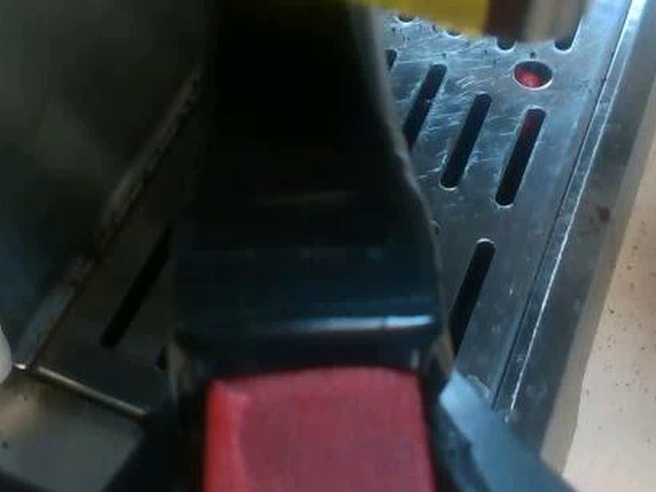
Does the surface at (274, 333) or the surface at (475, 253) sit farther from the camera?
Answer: the surface at (475, 253)
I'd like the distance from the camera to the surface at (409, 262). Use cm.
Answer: 8 centimetres
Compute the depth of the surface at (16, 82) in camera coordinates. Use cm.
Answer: 21 centimetres
